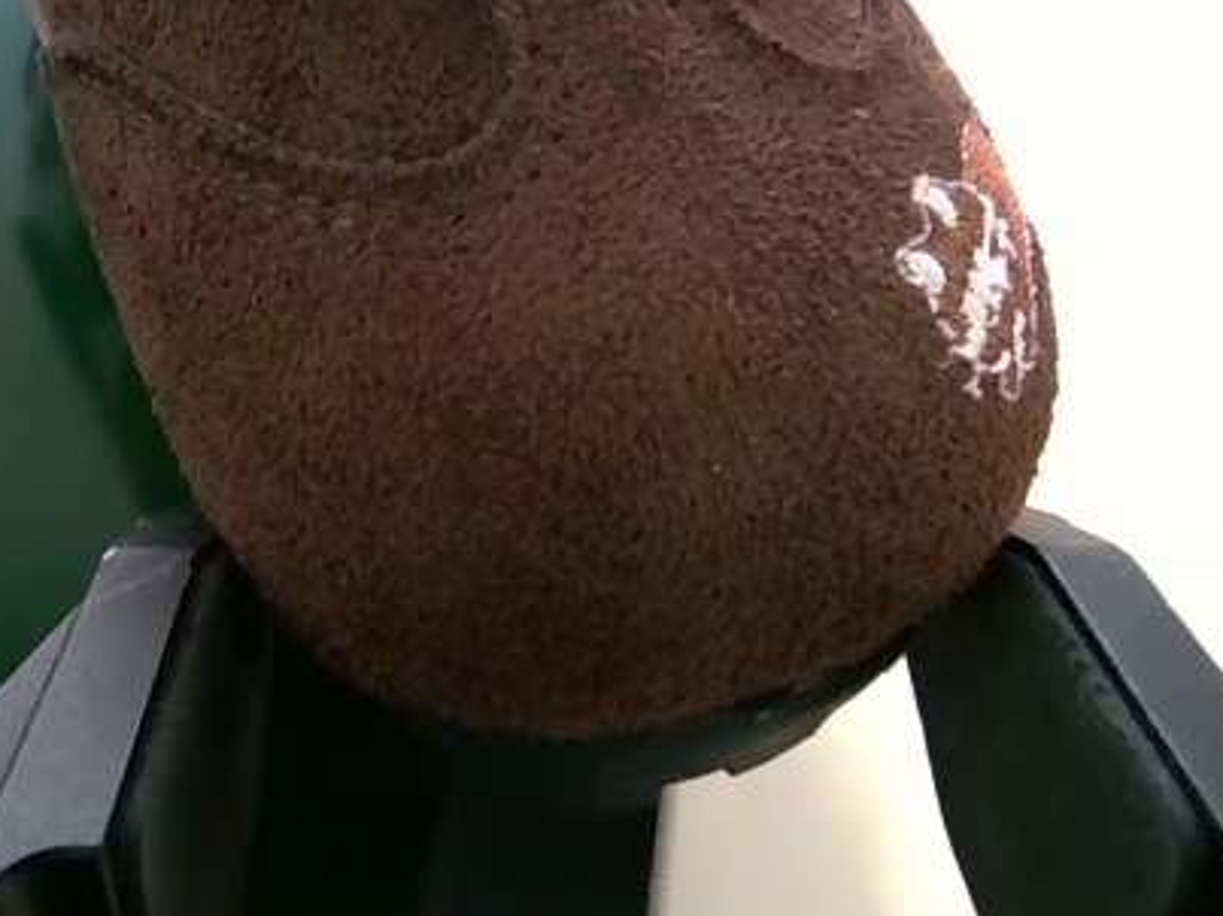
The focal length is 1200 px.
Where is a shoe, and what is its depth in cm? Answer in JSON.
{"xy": [575, 268], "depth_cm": 7.3}
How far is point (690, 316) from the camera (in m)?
0.072
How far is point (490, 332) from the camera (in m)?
0.072
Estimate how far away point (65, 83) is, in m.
0.084
